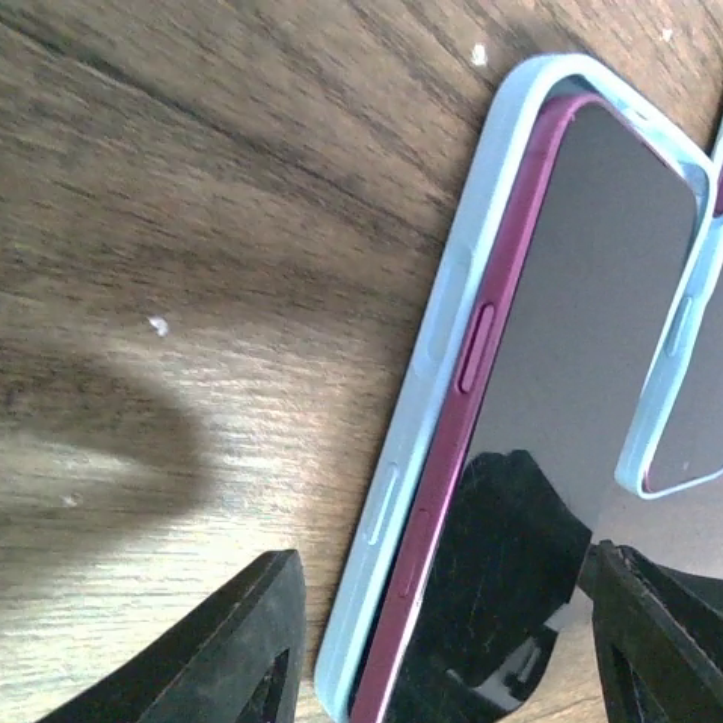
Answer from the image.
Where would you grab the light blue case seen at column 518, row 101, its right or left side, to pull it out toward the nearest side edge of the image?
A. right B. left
A.

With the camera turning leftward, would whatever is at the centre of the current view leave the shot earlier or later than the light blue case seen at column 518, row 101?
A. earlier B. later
B.

